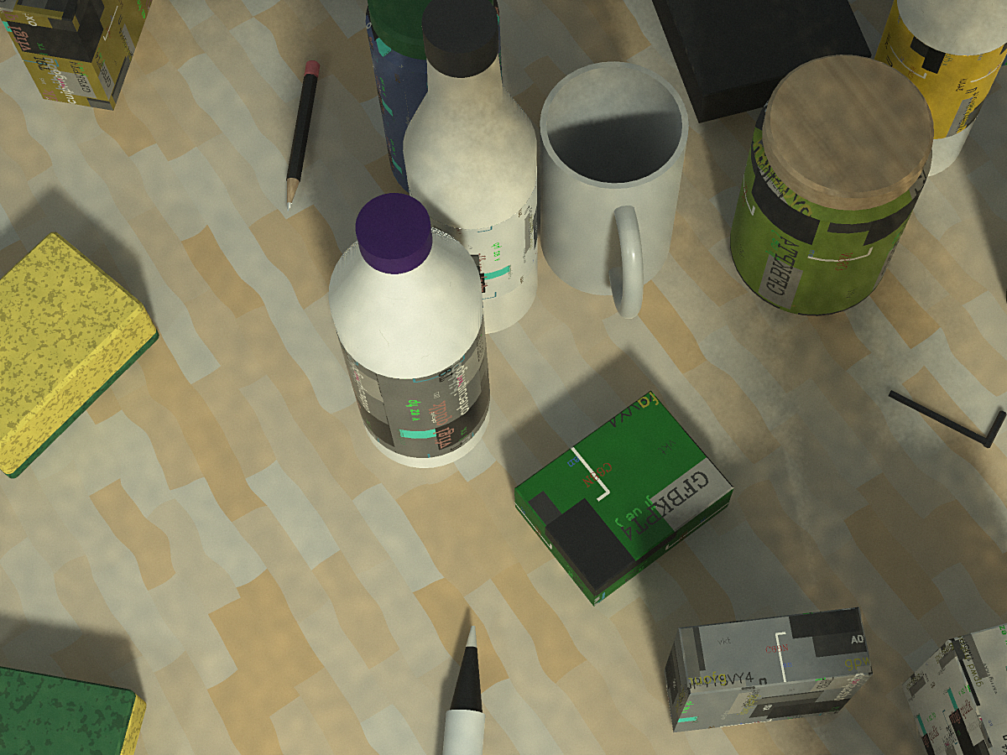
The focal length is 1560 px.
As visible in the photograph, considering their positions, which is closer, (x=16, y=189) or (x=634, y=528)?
(x=634, y=528)

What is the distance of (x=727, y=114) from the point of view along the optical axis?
0.861 m

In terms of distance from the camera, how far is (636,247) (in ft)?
2.387

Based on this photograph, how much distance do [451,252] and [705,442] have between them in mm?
199

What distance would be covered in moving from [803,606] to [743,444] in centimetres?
8.7

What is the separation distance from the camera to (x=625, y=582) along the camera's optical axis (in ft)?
2.495

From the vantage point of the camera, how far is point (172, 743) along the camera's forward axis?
29.01 inches

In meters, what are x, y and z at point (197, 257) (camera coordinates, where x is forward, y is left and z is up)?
(0.837, 0.164, 0.064)

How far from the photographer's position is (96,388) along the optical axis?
31.43 inches

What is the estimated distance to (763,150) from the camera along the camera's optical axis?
0.729 m

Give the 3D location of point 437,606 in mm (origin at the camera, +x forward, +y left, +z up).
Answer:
(760, 32, -111)

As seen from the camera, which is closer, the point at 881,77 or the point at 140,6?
the point at 881,77

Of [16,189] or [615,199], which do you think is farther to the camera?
[16,189]

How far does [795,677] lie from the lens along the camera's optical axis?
654 mm

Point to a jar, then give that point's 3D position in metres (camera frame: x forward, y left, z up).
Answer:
(830,184), at (0.703, -0.147, 0.087)

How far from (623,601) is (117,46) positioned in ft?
1.348

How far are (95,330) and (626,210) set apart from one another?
0.889 feet

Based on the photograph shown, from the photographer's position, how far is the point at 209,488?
786 mm
